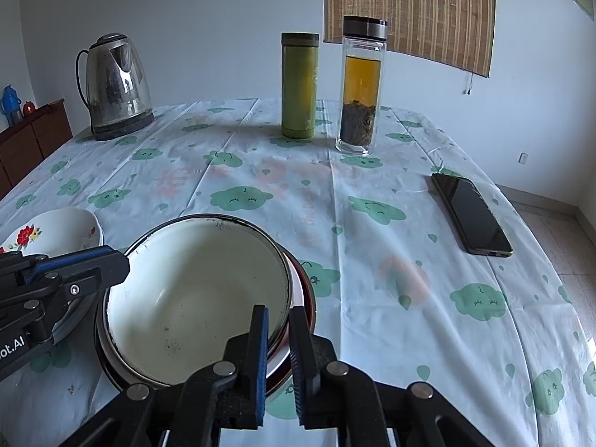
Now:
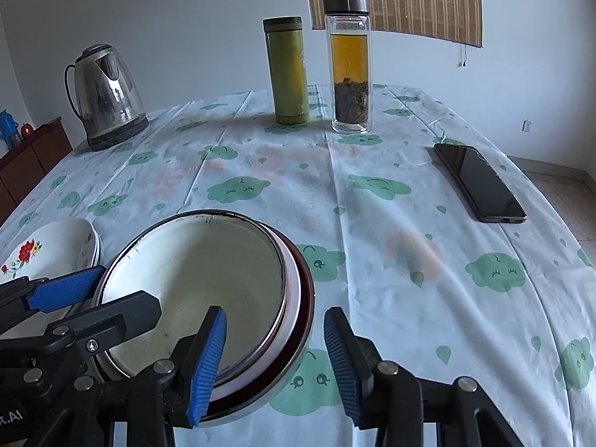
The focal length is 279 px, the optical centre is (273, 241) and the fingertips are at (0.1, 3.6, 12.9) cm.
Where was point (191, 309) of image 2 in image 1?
[192, 306]
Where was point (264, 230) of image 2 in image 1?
[271, 241]
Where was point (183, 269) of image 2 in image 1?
[186, 268]
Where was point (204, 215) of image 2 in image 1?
[215, 219]
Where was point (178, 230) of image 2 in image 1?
[187, 231]
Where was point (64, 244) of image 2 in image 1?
[65, 233]
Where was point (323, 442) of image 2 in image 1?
[310, 444]
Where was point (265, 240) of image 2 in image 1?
[272, 251]
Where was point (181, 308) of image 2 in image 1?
[181, 304]
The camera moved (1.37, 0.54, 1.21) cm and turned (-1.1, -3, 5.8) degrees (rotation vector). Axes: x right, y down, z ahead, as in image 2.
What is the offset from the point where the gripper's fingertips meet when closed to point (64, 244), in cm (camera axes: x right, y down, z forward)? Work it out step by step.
Same point in image 1: (65, 233)
Lens distortion: too large to triangulate
Estimated depth ≈ 24.2 cm
Right of the camera ≈ -22.9 cm
Down from the camera ≈ 0.3 cm
Offset = (right, down, depth) - fingertips = (-22.9, 0.3, 24.2) - (0.1, 3.6, 12.9) = (-23.0, -3.3, 11.3) cm
Between the fingers? no
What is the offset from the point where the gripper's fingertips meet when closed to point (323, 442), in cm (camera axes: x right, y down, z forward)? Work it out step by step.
Same point in image 1: (310, 444)
Lens distortion: too large to triangulate
Estimated depth ≈ 12.4 cm
Right of the camera ≈ 2.8 cm
Down from the camera ≈ 11.2 cm
Offset = (right, down, depth) - fingertips = (2.8, 11.2, 12.4) - (0.1, 3.6, 12.9) = (2.7, 7.6, -0.5) cm
Between the fingers? no
